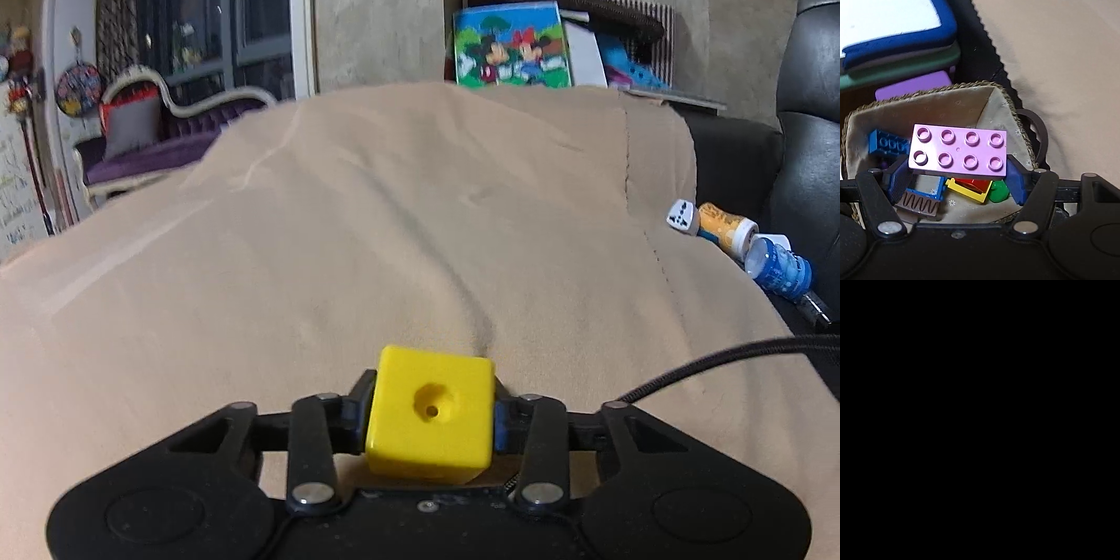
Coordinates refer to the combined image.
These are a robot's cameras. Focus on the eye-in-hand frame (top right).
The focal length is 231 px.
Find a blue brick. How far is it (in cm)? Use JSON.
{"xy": [887, 144], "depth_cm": 30.7}
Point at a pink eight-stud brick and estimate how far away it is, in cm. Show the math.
Position in the image: (958, 152)
Edge pixels: (910, 148), (1007, 156)
Size in the image = √((1007 - 910)² + (156 - 148)²) = 97 px
Actual size ≈ 5.9 cm
Depth = focal length · actual size / size in the image = 231 · 5.9 / 97 = 14.1 cm
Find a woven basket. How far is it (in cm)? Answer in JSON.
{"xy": [926, 94], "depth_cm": 30.1}
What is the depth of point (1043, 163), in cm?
27.3
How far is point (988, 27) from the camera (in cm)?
34.2
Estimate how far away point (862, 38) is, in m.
0.374
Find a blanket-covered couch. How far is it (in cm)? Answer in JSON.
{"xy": [1096, 59], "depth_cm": 29.2}
